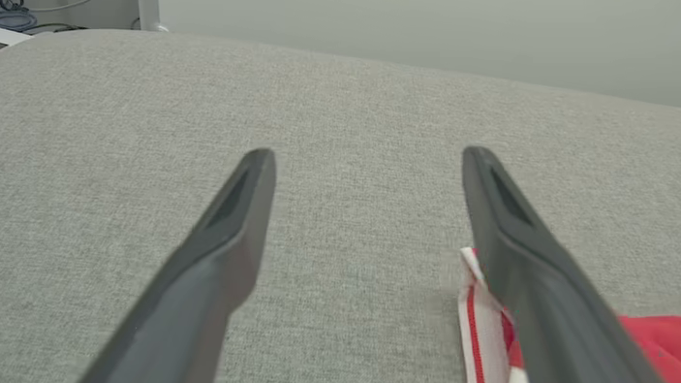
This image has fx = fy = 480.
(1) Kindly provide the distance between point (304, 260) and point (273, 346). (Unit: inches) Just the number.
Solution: 1.9
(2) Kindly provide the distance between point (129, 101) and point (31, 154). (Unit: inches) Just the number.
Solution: 3.0
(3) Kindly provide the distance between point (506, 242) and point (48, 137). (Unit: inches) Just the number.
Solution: 12.2
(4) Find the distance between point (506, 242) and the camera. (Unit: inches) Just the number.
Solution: 3.2
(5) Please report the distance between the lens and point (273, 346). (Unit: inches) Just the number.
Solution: 8.5
